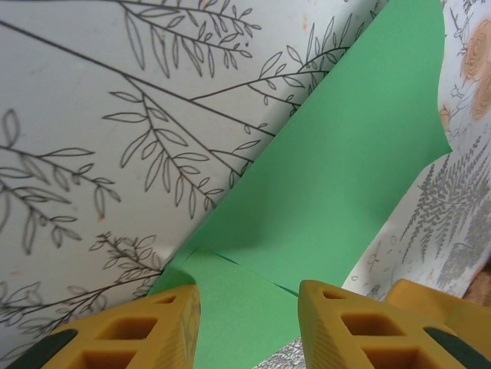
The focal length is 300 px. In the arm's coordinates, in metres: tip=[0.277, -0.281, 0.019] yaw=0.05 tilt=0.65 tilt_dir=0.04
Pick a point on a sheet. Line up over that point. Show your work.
Sheet: at (337, 170)
Going straight down, the gripper lands at: (234, 283)
Error right in the picture: about 0.046 m
Error up in the picture: about 0.028 m
Picture right, in the arm's axes = (cos(yaw), sin(yaw)) = (cos(0.05), sin(0.05)) = (0.999, 0.050)
Picture up, in the arm's axes = (-sin(yaw), cos(yaw)) = (-0.050, 0.999)
Move = error right * picture right + error up * picture up = 0.046 * (0.999, 0.050) + 0.028 * (-0.050, 0.999) = (0.045, 0.030) m
New position = tip + move = (0.277, -0.281) + (0.045, 0.030) = (0.322, -0.251) m
Length of the move = sqrt(0.045^2 + 0.030^2) = 0.054 m
Lined up to begin with (within 0.02 m)? 0.054 >= 0.02, so no
